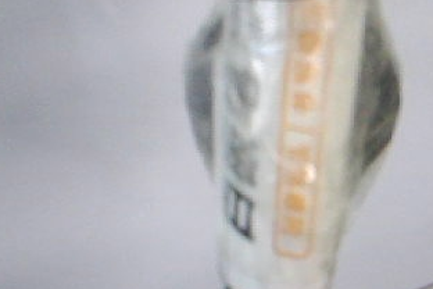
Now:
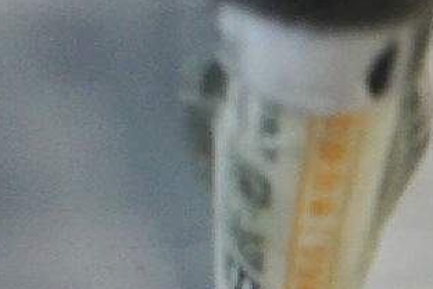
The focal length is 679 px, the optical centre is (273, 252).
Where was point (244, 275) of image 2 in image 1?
moved
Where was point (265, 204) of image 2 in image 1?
moved
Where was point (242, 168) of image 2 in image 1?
moved
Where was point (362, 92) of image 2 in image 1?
moved
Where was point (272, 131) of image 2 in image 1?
moved
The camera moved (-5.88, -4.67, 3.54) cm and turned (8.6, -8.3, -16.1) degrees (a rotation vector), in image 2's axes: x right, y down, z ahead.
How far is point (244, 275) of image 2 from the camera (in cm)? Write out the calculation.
Match in image 1: it moved, so can't triangulate
Depth ≈ 8.6 cm
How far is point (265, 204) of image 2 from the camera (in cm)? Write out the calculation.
Match in image 1: it moved, so can't triangulate
Depth ≈ 7.9 cm
